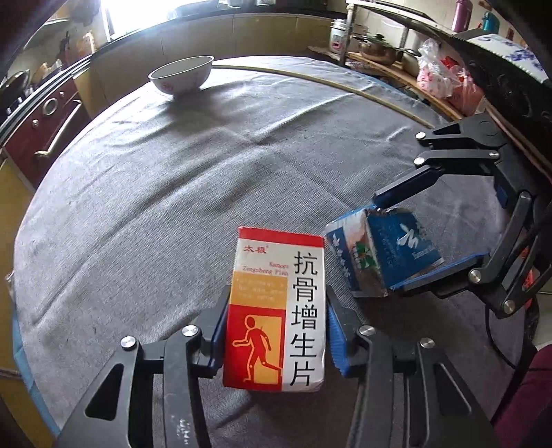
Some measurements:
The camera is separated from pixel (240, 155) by 205 millimeters.
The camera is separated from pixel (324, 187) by 189 millimeters.
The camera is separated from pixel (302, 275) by 102 millimeters.
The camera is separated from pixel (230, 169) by 194 millimeters.
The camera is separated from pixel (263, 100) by 270 millimeters.
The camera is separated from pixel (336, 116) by 256 millimeters.
